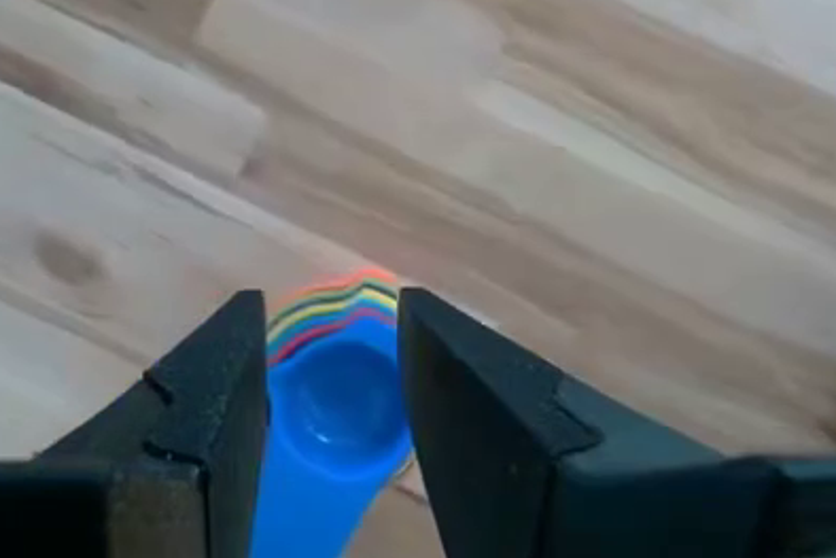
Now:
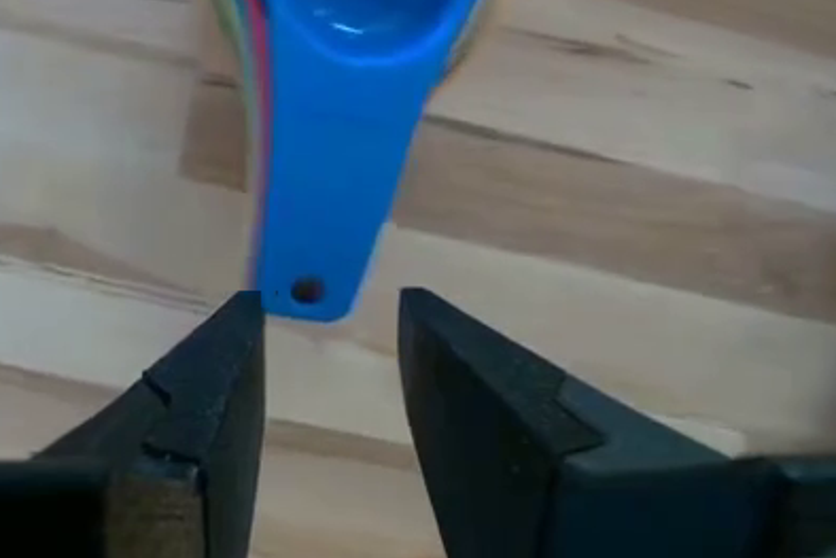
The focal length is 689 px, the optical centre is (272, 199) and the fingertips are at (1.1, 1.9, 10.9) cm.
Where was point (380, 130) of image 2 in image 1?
[337, 516]
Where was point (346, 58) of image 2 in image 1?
[320, 467]
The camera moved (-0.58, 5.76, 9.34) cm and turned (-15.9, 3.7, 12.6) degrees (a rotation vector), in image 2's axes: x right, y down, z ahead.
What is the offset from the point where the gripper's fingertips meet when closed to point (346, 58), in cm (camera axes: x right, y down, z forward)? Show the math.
Match in image 1: (320, 467)
Lens distortion: small
Without the rotation = (320, 467) rotated by (15.9, -3.7, -12.6) degrees = (307, 254)
Shift in y = 254 - 58 = 196 px
Pixels from centre = 254 - 199 = 55 px
Depth = (focal length * move down - pixels from centre * move ahead) / shift = (689 * 5.76 - 55 * 9.34) / 196 = (3968.64 - 513.7) / 196 = 3454.94 / 196 = 17.6 cm
Right of the camera = (x - centre x) * depth / focal length = (346 - 272) * 17.6 / 689 = 1.9 cm
Down from the camera = (y - centre y) * depth / focal length = (58 - 199) * 17.6 / 689 = -3.6 cm
Offset = (right, down, depth) - fingertips = (1.9, -3.6, 17.6) - (1.1, 1.9, 10.9) = (0.8, -5.5, 6.7) cm
Between the fingers? no
